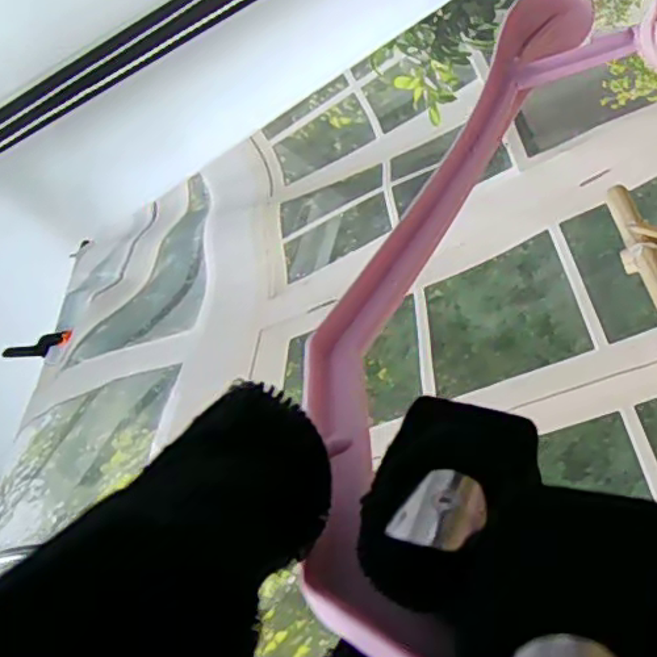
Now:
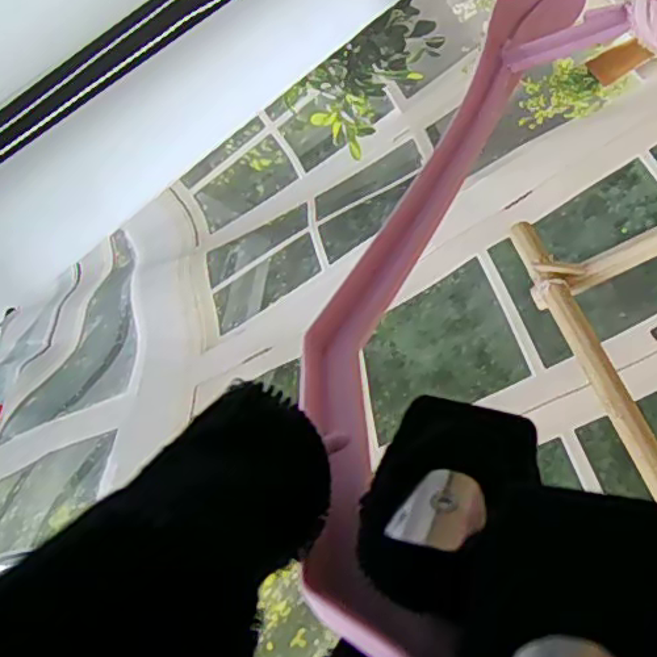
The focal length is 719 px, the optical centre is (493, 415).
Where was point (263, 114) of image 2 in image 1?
[348, 73]
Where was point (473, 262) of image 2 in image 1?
[544, 234]
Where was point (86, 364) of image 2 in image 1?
[155, 299]
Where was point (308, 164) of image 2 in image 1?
[386, 126]
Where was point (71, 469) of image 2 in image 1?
[136, 396]
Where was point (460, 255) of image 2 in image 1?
[530, 227]
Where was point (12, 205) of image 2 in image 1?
[98, 140]
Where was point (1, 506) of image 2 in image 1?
[67, 425]
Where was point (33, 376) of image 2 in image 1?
[104, 306]
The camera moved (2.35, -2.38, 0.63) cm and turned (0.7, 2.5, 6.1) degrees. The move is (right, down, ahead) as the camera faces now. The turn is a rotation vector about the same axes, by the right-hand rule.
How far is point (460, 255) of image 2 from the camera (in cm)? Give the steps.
In image 1: (530, 227)
Lens distortion: small
Corrected for the turn = (530, 227) rotated by (-0.7, -2.5, -6.1) degrees = (479, 235)
Disparity in y = 235 - 255 = -20 px
Pixels from centre = 235 - 415 = -180 px
Depth = (focal length * move down - pixels from centre * move ahead) / disparity = (719 * (-2.38) - (-180) * 0.63) / (-20) = (-1711.22 - (-113.4)) / (-20) = -1597.82 / (-20) = 79.9 cm
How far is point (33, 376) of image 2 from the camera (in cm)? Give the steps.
In image 1: (104, 306)
Lens distortion: small
Corrected for the turn = (104, 306) rotated by (-0.7, -2.5, -6.1) degrees = (54, 357)
Disparity in x = 54 - 33 = 21 px
Pixels from centre = 54 - 493 = -439 px
Depth = (focal length * move right - pixels from centre * move ahead) / disparity = (719 * 2.35 - (-439) * 0.63) / 21 = (1689.65 - (-276.57)) / 21 = 1966.22 / 21 = 93.6 cm
